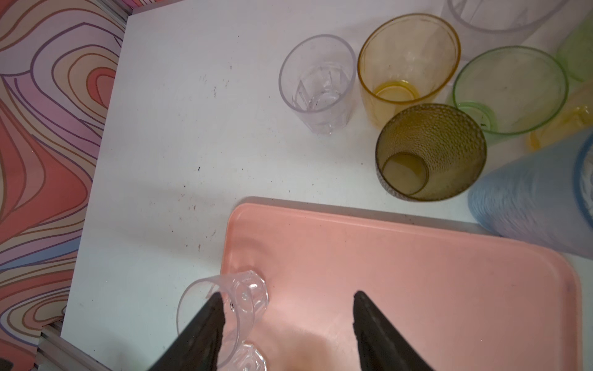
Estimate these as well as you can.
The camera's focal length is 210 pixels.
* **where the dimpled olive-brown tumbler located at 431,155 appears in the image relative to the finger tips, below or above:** Above
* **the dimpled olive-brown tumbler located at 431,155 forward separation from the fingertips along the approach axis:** 0.16 m
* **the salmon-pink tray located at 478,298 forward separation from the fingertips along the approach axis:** 0.09 m
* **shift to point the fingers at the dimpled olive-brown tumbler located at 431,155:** 0.16 m to the right / 0.01 m up
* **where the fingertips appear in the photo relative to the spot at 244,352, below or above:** Above
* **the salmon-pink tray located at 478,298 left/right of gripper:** Right
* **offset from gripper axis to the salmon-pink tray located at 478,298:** 0.20 m to the right / 0.11 m down
